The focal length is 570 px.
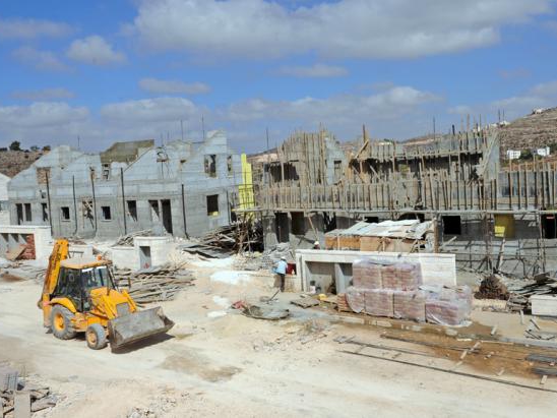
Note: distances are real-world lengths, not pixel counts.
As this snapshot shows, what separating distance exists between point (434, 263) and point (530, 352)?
194 inches

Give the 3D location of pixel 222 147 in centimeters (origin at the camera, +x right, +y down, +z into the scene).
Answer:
(-341, -370, 3473)

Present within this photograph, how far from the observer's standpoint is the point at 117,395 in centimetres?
1171

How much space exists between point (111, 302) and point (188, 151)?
20.8 metres

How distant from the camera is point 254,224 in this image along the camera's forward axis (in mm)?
30644

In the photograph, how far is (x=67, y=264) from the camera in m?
15.8

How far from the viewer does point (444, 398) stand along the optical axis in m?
10.9

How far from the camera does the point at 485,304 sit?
57.5 ft

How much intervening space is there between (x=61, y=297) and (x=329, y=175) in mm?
16945

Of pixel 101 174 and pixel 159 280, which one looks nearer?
pixel 159 280

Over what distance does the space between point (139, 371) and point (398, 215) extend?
13427 millimetres

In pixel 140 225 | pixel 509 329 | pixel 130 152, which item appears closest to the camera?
pixel 509 329

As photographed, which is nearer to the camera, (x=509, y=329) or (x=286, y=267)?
(x=509, y=329)

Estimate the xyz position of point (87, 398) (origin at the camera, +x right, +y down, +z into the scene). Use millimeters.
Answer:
(-3892, 3870, 11852)

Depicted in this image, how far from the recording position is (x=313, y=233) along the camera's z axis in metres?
27.2

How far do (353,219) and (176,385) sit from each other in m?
14.5

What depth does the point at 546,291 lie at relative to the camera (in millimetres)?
16074

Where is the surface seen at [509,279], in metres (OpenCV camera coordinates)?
(8.35, 2.53, 20.09)

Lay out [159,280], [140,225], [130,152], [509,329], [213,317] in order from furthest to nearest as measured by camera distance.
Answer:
[130,152]
[140,225]
[159,280]
[213,317]
[509,329]

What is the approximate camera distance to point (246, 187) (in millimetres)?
36350

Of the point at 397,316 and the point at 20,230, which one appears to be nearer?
the point at 397,316

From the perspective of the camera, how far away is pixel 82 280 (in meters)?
15.4

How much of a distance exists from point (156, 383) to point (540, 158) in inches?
2418
